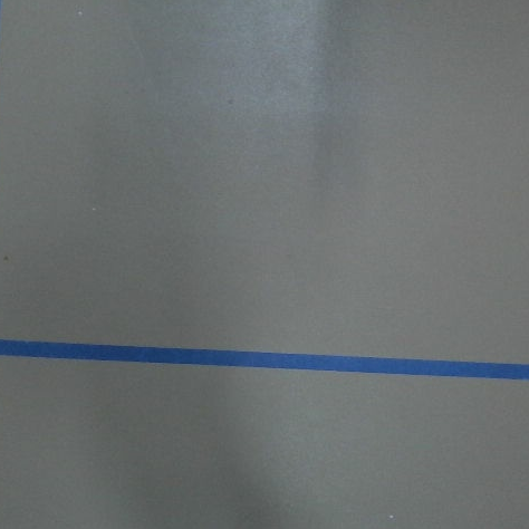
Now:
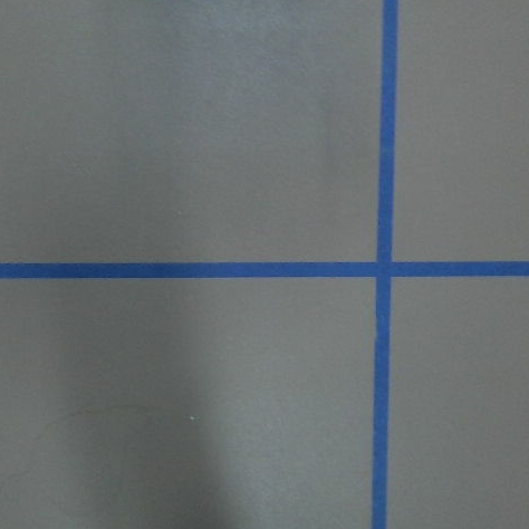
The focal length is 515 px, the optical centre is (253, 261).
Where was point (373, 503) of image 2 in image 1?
out of view
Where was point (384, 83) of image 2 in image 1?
out of view
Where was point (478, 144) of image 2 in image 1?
out of view
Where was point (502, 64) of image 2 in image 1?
out of view
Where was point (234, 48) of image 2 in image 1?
[505, 175]
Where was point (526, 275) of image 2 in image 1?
out of view
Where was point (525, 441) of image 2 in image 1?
out of view
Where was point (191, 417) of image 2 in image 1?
out of view
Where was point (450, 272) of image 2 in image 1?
out of view
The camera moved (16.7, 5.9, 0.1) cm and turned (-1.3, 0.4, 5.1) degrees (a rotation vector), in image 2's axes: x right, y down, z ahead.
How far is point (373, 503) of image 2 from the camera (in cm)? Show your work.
Same point in image 1: out of view, so can't triangulate
Estimated depth ≈ 34.3 cm
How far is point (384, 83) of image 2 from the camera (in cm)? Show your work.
Same point in image 1: out of view, so can't triangulate
Estimated depth ≈ 33.3 cm
